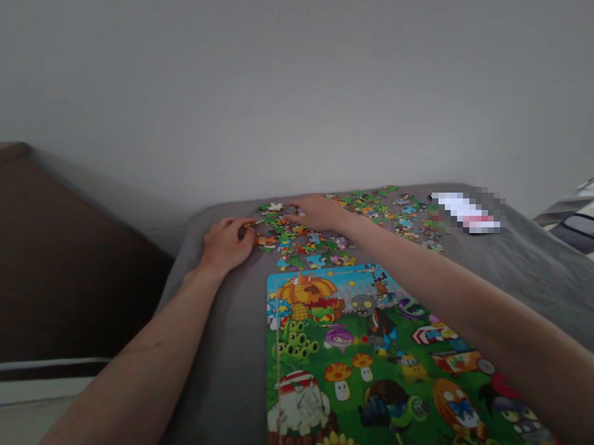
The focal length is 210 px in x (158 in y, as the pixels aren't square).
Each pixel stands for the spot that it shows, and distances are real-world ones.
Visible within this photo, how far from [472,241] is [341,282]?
0.272 m

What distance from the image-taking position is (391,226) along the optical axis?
1.306 ft

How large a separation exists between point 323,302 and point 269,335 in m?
0.085

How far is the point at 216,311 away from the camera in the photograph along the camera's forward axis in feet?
0.935

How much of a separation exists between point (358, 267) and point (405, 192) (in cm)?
29.5

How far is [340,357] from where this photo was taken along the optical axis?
233mm

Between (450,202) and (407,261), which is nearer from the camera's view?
(407,261)

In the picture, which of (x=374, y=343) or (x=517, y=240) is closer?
(x=374, y=343)

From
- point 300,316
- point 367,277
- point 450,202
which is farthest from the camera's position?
point 450,202

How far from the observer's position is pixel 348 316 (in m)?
0.270

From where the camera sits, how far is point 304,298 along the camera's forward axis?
296 millimetres

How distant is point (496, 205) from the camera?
449 mm

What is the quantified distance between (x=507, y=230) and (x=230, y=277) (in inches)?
20.54

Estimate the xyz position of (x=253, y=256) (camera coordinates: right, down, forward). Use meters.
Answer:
(-0.073, 0.077, 0.363)

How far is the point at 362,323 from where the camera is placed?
0.853 feet

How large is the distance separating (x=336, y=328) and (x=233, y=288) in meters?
0.162

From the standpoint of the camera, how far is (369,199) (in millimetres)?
466

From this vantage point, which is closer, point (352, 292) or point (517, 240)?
point (352, 292)

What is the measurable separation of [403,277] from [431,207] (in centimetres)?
29.8

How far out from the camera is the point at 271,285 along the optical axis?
1.036ft

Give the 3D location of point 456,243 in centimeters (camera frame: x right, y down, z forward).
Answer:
(29.4, 5.2, 35.1)

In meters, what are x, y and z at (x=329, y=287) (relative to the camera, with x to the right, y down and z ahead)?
(0.049, 0.131, 0.308)

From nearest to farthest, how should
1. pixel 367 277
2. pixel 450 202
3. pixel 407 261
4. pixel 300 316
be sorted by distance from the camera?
pixel 407 261, pixel 300 316, pixel 367 277, pixel 450 202
